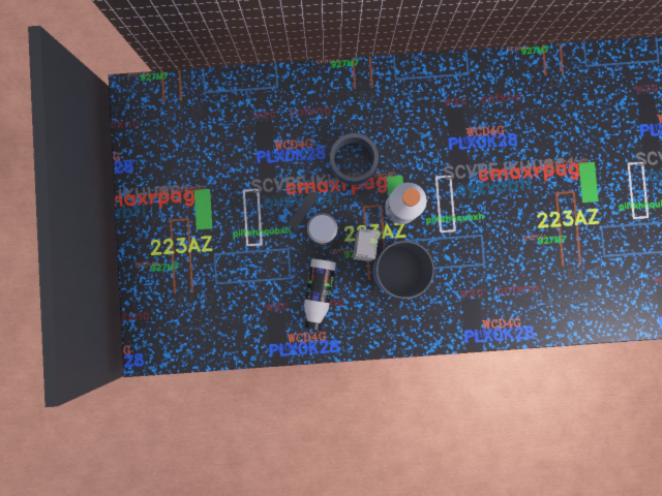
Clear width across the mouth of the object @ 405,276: 9.6 centimetres
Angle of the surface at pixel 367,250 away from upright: 90 deg
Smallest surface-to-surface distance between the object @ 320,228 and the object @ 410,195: 10.2 centimetres
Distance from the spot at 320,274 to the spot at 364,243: 13.2 centimetres
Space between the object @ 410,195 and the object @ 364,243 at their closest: 4.6 centimetres
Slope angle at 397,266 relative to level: 0 deg
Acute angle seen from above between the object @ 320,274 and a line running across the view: 81 deg
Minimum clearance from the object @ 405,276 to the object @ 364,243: 0.7 centimetres
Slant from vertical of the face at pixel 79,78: 0 deg
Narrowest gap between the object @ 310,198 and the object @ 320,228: 2.2 centimetres
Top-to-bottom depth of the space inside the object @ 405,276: 11.3 centimetres
